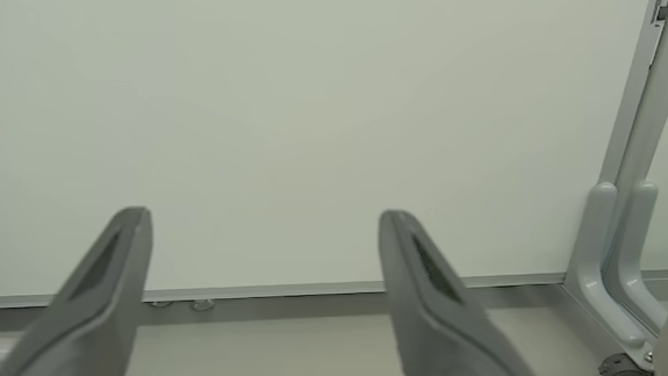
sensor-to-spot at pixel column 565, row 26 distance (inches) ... 30.5
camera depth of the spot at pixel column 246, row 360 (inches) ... 32.0
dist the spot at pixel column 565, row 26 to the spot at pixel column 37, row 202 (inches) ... 28.3
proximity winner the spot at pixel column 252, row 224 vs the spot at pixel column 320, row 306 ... spot at pixel column 252, row 224
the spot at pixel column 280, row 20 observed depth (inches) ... 27.0
